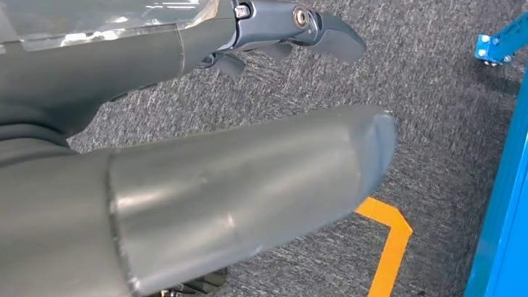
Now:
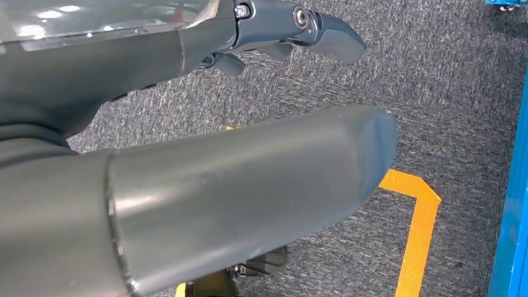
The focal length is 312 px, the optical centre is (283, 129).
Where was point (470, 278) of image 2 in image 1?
out of view
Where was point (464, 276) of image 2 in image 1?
out of view
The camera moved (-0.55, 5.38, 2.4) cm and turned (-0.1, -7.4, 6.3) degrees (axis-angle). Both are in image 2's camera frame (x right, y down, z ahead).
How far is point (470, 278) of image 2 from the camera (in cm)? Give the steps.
Match in image 1: out of view, so can't triangulate
Estimated depth ≈ 47.7 cm
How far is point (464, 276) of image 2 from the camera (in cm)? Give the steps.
Match in image 1: out of view, so can't triangulate
Estimated depth ≈ 47.8 cm
